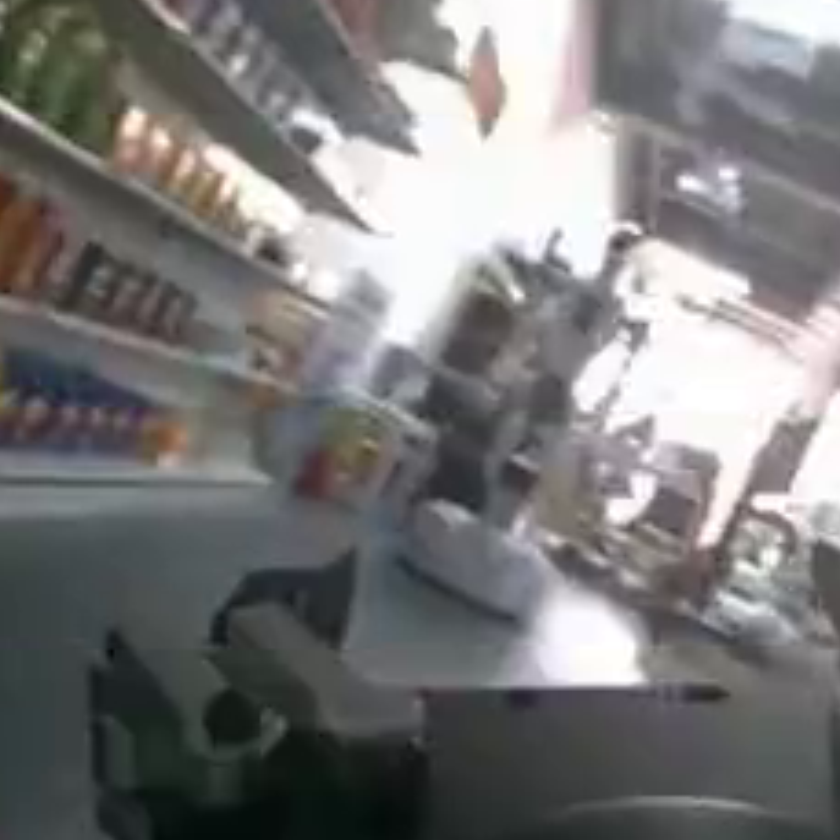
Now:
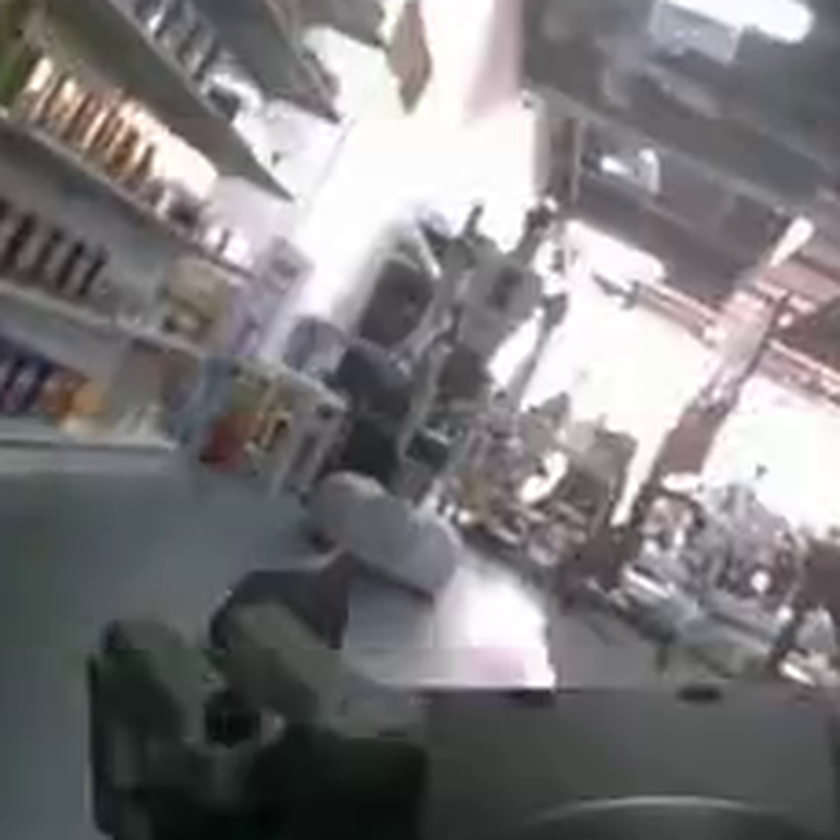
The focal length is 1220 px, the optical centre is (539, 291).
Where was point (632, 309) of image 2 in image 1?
[716, 328]
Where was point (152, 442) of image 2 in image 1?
[245, 476]
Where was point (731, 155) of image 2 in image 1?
[811, 171]
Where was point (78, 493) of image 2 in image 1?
[178, 528]
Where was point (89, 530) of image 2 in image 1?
[190, 565]
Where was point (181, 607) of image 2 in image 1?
hidden
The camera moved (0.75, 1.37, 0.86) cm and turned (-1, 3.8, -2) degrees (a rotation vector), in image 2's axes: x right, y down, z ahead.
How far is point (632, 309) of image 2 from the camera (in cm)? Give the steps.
Same point in image 1: (716, 328)
Lens distortion: small
Without the rotation = (716, 328) rotated by (1, -3.8, 2) degrees = (633, 311)
Shift in y = 311 − 309 = 2 px, too small to triangulate
Estimated depth ≈ 827.5 cm
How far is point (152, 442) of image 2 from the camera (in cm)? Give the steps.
Same point in image 1: (245, 476)
Lens distortion: small
Without the rotation = (245, 476) rotated by (1, -3.8, 2) degrees = (153, 446)
Shift in y = 446 − 442 = 4 px, too small to triangulate
Estimated depth ≈ 472.3 cm
